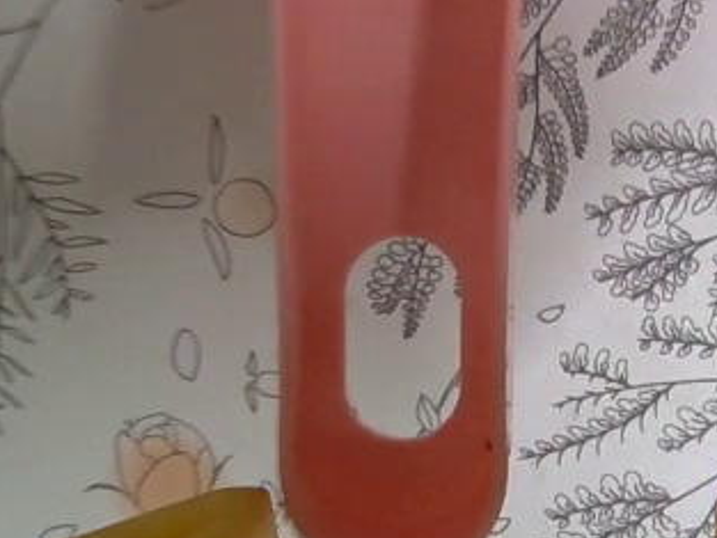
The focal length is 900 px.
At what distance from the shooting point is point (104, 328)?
14.5 cm

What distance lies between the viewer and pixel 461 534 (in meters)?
0.10

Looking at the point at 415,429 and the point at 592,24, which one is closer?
the point at 592,24

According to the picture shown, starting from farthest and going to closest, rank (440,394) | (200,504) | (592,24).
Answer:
(440,394)
(592,24)
(200,504)

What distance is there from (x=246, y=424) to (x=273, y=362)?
0.01m

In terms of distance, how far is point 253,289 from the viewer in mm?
140

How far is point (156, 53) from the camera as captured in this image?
13.1cm

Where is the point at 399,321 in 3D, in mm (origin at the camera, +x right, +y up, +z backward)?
(7, -8, -139)

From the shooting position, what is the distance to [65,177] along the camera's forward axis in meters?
0.14

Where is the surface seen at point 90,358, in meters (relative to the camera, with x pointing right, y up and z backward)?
(-0.041, -0.014, -0.147)

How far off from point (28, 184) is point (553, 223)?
78 mm

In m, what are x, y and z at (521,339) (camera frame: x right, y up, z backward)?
(0.025, -0.011, -0.137)

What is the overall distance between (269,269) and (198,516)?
5.7cm

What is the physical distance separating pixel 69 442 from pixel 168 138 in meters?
0.05

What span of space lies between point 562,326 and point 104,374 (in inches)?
2.84

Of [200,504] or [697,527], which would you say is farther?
[697,527]

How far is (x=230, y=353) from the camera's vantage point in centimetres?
14.4

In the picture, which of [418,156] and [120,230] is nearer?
[418,156]

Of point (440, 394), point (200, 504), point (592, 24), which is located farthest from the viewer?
point (440, 394)

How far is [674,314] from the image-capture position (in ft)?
0.43

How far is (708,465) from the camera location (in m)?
0.14

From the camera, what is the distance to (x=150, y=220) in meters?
0.14

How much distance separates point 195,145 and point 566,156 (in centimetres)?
5.5
